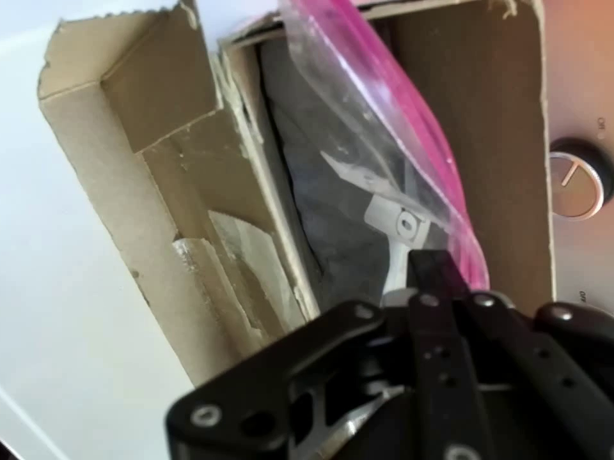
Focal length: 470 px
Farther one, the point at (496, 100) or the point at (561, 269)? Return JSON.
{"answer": "point at (561, 269)"}
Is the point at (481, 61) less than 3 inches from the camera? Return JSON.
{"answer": false}
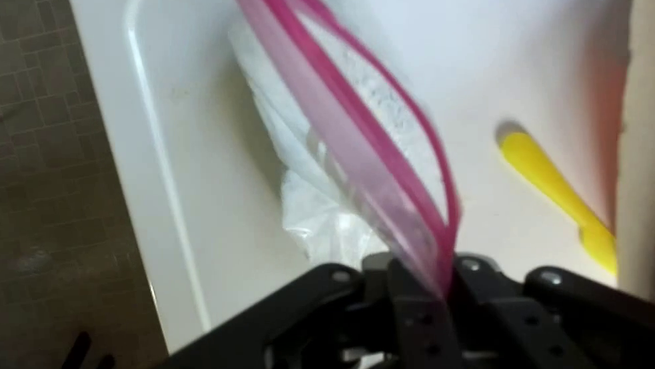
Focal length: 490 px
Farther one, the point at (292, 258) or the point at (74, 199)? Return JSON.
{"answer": "point at (74, 199)"}
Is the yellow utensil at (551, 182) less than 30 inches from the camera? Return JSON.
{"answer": true}
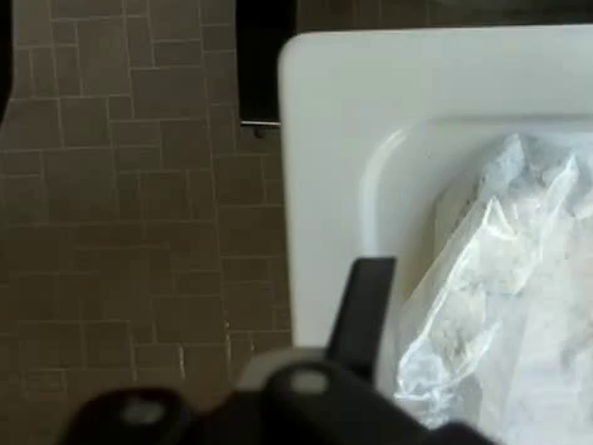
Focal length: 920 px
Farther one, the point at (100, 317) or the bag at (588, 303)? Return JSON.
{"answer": "point at (100, 317)"}
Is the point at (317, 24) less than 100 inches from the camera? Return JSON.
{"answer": true}
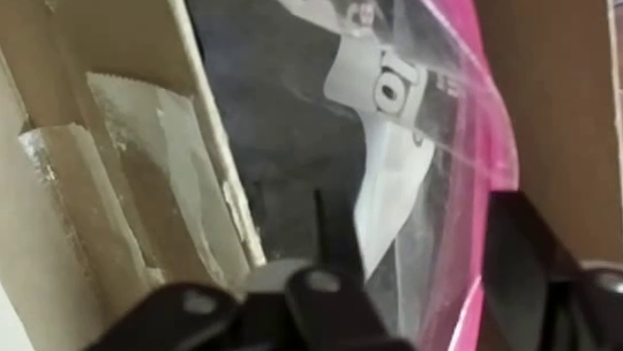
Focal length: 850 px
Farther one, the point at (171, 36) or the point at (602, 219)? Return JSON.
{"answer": "point at (602, 219)"}
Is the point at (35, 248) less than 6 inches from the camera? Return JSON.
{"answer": false}
